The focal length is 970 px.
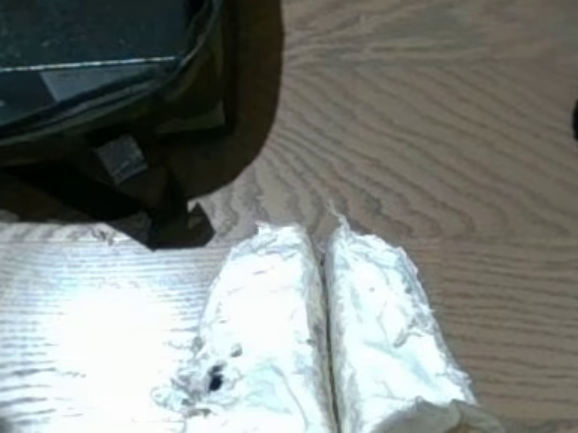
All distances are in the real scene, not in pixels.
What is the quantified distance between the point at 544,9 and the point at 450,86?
0.097 metres

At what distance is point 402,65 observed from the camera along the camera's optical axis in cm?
75.8

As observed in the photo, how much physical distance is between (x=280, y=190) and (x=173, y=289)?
0.108 meters

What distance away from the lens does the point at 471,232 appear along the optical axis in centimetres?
72.1

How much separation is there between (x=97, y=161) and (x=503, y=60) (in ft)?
1.058

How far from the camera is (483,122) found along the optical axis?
0.746 meters

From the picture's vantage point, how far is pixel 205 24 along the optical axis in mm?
588

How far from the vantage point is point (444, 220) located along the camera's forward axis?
0.724m

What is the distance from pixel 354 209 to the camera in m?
0.725

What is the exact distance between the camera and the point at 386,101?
750 mm

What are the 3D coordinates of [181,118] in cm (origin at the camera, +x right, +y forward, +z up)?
(-7.2, 63.9, 6.2)

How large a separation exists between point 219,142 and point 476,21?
0.718ft

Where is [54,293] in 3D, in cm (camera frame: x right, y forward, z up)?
(-17.2, 70.0, -5.8)

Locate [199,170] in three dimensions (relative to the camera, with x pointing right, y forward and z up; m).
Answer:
(-0.069, 0.729, 0.032)

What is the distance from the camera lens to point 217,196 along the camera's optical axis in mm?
724

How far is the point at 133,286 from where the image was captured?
0.703 meters
